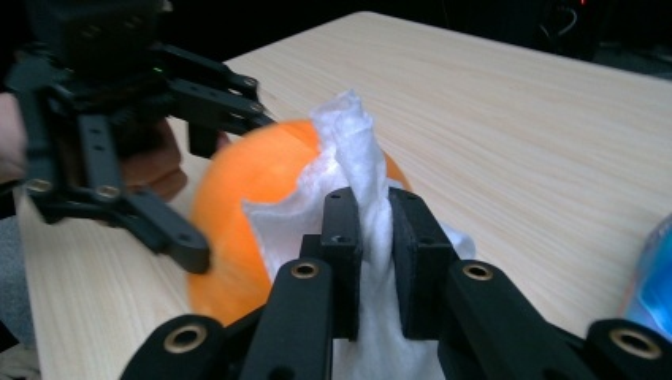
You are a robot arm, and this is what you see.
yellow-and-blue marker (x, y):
not in view
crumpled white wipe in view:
yes
